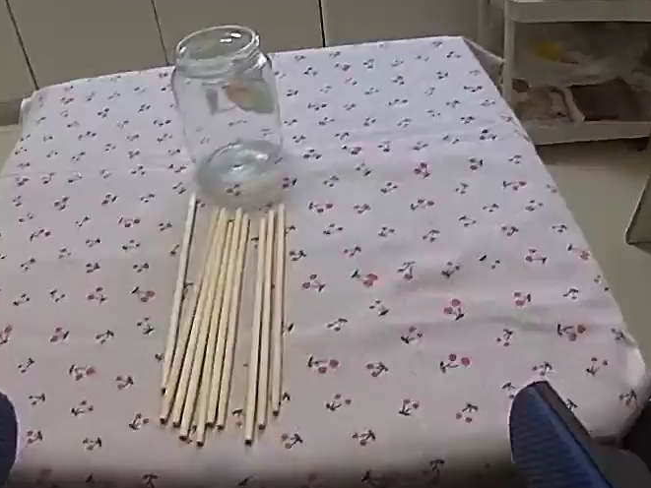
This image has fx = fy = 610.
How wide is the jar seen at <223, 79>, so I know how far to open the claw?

80 millimeters

